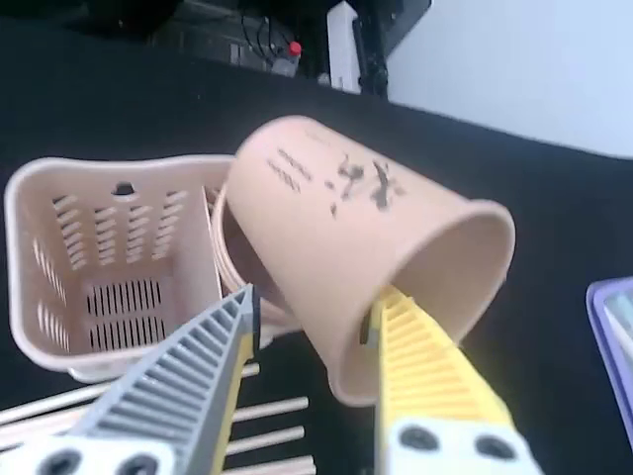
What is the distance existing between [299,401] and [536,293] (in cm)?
29.1

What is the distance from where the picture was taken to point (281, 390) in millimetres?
339

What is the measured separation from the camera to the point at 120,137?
37.1 centimetres

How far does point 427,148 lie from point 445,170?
0.032 m

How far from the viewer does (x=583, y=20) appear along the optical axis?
0.698 m

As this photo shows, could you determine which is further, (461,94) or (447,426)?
(461,94)

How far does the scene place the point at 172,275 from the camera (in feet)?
1.160

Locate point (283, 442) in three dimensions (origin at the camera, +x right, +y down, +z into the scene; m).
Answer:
(-0.016, 0.153, 0.327)

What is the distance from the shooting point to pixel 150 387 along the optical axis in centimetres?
8.8

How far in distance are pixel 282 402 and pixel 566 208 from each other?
426mm

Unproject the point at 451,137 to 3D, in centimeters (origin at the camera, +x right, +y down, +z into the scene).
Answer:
(17.2, -11.1, 53.0)

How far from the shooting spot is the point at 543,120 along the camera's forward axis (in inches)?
30.31

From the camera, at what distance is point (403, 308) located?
4.66 inches

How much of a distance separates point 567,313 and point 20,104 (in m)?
0.553

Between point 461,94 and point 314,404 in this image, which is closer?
point 314,404

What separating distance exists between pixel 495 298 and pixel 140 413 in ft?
1.416

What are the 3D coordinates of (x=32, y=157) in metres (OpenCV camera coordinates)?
(-0.206, -0.056, 0.342)

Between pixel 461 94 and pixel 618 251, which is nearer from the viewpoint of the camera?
pixel 618 251

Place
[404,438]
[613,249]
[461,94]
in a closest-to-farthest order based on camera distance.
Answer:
[404,438] < [613,249] < [461,94]

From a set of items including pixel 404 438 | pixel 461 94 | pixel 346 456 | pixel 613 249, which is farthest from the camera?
pixel 461 94

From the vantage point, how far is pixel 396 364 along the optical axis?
9.7 cm

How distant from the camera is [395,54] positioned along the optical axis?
113.6 cm

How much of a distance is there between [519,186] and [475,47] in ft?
1.592
